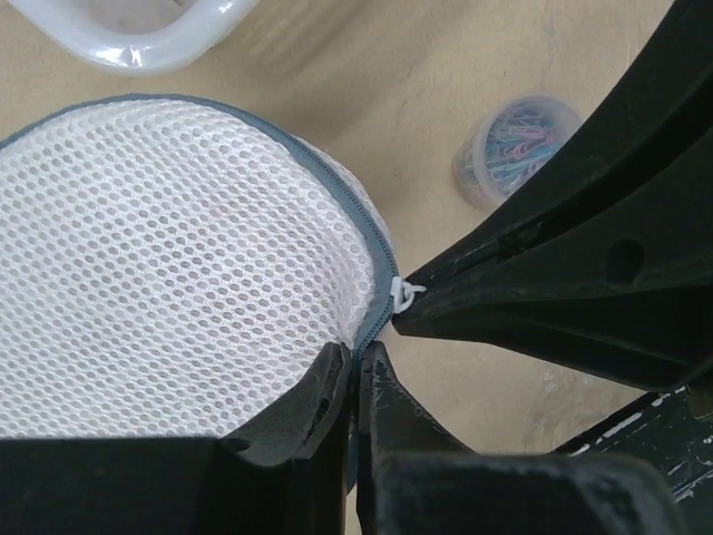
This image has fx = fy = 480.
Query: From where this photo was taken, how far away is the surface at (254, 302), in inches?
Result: Roughly 6.2 inches.
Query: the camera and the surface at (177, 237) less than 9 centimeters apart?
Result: no
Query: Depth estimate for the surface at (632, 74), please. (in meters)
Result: Maybe 0.087 meters.
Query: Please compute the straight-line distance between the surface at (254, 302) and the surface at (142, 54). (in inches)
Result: It's about 3.8 inches.
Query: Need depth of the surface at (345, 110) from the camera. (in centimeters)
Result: It's about 27.9 centimeters away.
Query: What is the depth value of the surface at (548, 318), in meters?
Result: Estimated at 0.118 meters.
